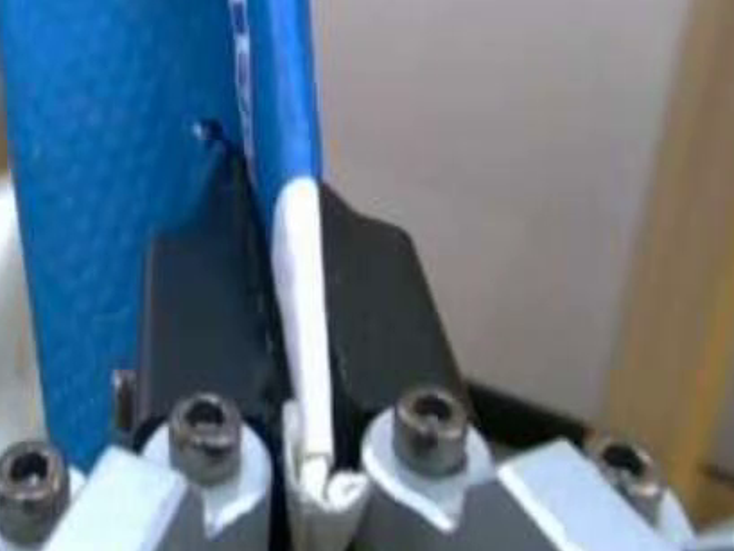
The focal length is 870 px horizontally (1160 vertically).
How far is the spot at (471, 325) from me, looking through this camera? 111 centimetres.
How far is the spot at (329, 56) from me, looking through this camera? 107 centimetres.
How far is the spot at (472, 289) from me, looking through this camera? 110 centimetres.
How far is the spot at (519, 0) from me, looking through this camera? 101 centimetres.
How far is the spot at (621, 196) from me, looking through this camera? 104 centimetres.
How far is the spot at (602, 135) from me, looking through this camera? 103 centimetres.
